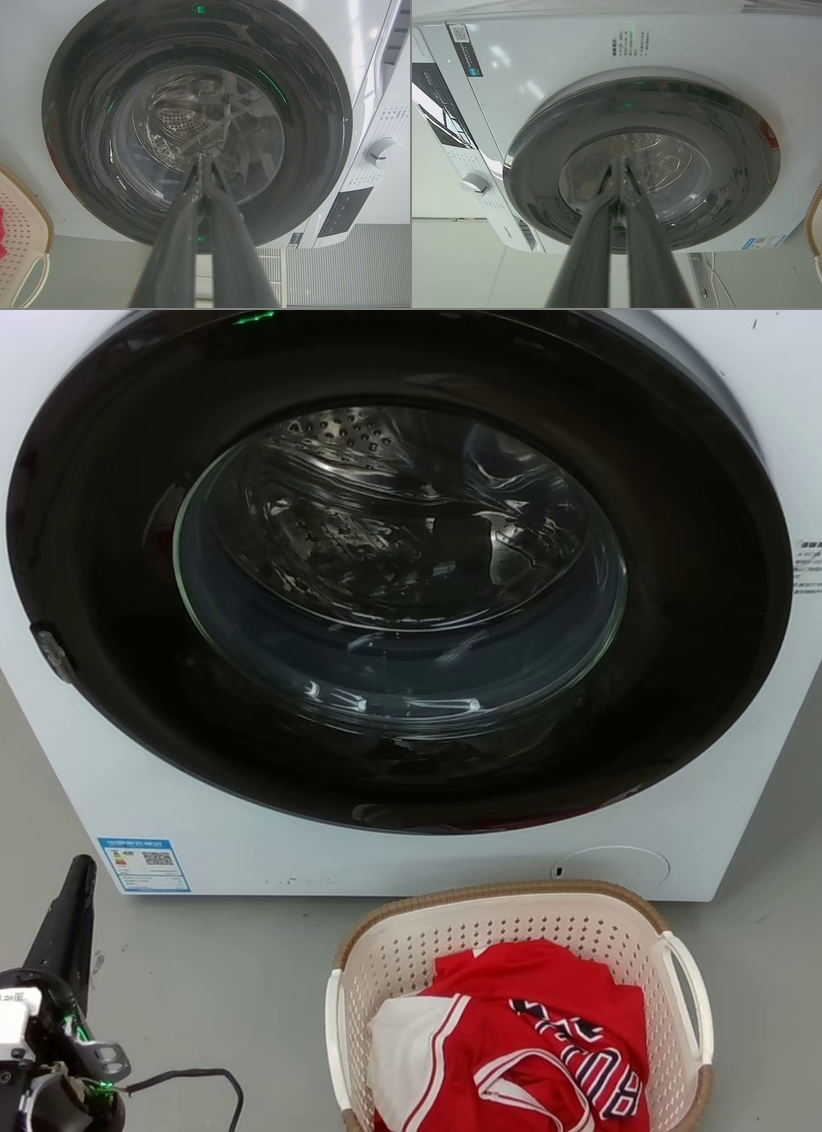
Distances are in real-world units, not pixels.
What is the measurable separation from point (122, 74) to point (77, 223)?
0.44 meters

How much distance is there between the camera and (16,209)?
17.66 inches

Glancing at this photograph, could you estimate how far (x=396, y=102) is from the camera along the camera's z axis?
1.074 feet

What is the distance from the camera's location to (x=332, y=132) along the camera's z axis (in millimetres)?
310

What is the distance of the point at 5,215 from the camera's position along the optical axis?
1.510 ft

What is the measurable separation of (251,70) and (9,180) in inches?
18.55

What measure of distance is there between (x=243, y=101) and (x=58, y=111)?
30.0cm

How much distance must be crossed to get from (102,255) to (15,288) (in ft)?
1.62

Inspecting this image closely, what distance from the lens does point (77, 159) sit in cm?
37.8

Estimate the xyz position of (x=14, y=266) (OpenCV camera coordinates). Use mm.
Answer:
(-411, 242, 445)

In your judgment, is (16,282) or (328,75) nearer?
(328,75)

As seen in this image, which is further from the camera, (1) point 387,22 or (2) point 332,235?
(2) point 332,235

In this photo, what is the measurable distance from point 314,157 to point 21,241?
2.112 ft

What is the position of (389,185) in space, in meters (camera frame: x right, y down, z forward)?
(0.427, 0.073, 0.469)

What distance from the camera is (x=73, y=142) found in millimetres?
363

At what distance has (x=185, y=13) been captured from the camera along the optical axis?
9.74 inches

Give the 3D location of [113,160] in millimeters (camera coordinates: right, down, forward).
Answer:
(-173, 12, 401)

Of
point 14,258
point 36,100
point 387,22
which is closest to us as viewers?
point 387,22

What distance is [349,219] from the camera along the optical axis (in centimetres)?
50.0

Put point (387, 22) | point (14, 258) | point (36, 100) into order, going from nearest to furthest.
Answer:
point (387, 22)
point (36, 100)
point (14, 258)

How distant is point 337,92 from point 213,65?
6.95 inches

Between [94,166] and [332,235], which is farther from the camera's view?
[332,235]

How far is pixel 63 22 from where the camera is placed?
0.28 meters
